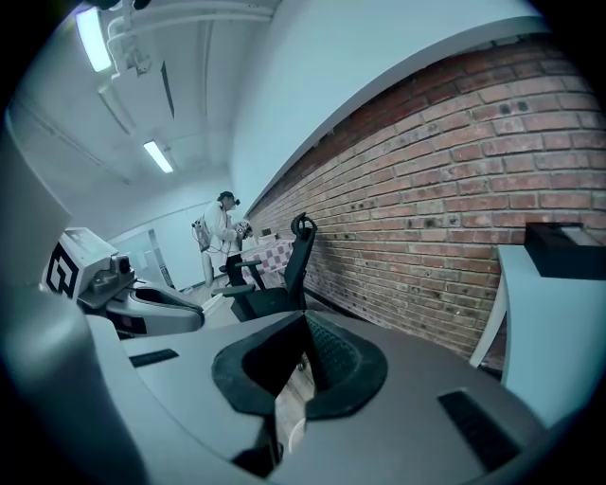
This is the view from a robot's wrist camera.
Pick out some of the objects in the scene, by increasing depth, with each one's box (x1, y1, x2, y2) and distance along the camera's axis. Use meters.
1. black office chair: [212, 213, 317, 321]; 1.015 m
2. checkered tablecloth: [241, 240, 294, 283]; 1.503 m

